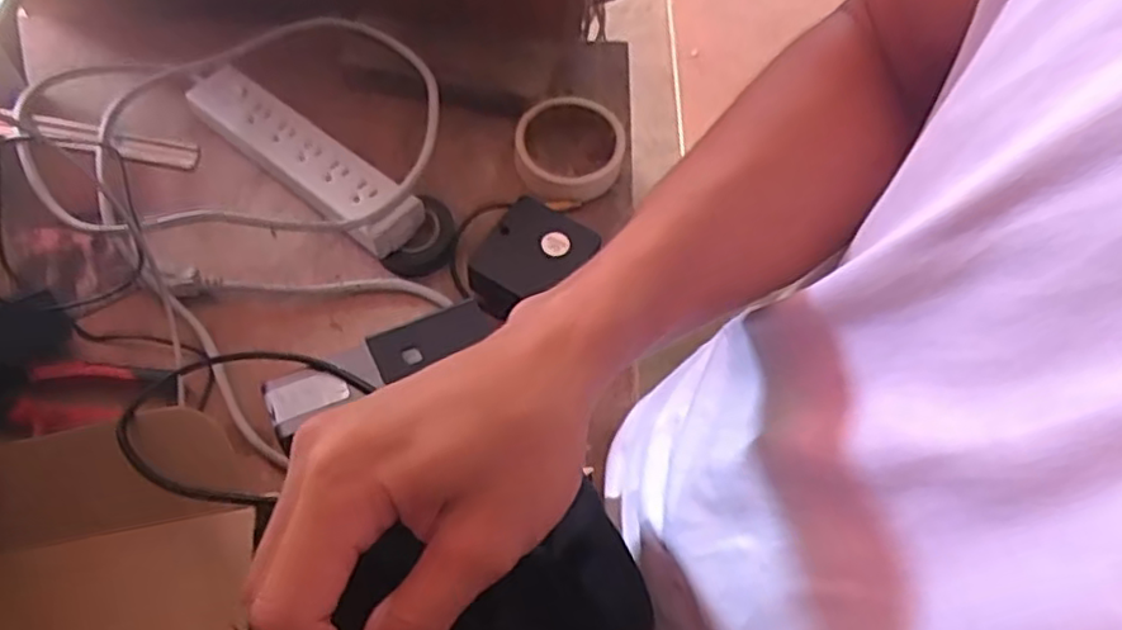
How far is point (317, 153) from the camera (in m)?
0.592
